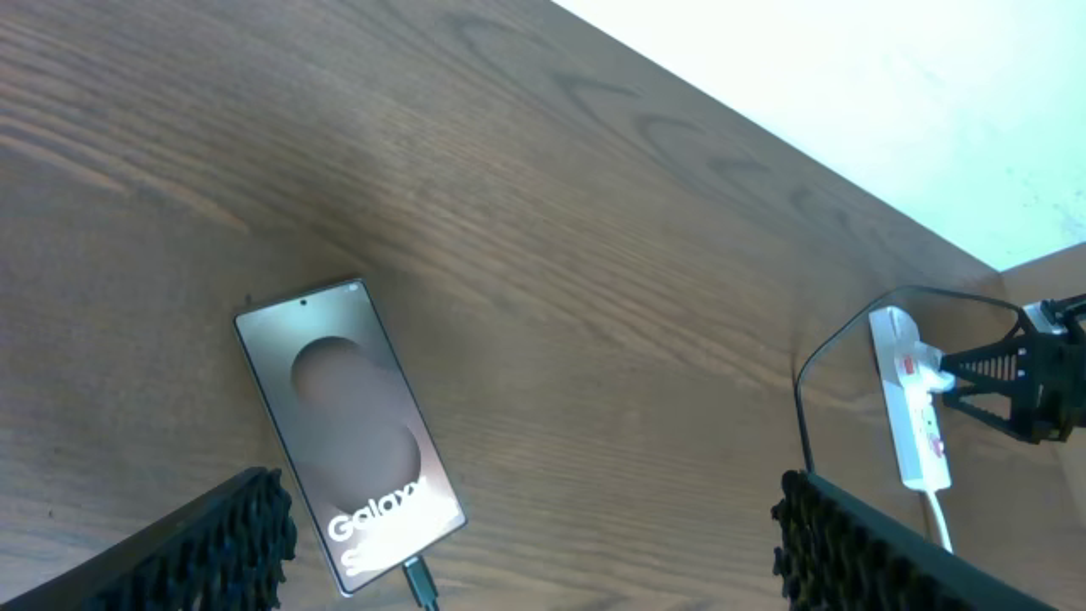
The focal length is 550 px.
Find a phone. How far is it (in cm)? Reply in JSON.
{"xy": [363, 459], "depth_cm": 31.2}
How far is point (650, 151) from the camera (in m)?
0.553
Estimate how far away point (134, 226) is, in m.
0.293
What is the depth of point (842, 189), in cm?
75.7
